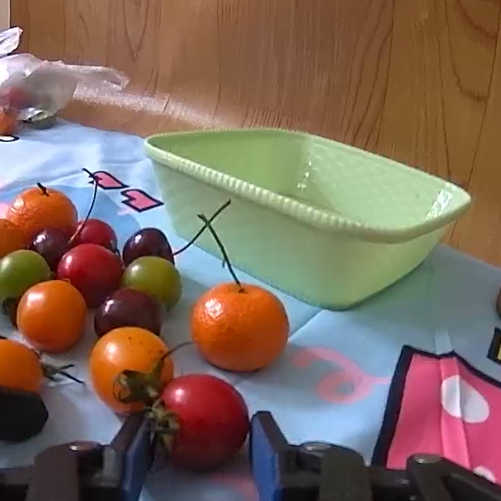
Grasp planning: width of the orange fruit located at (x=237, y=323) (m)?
0.039 meters

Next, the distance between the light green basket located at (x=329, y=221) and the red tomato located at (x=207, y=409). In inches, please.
4.6 inches

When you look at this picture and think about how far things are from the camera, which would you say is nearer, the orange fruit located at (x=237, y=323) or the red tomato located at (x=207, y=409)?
the red tomato

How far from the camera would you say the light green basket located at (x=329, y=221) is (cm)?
21.9 centimeters

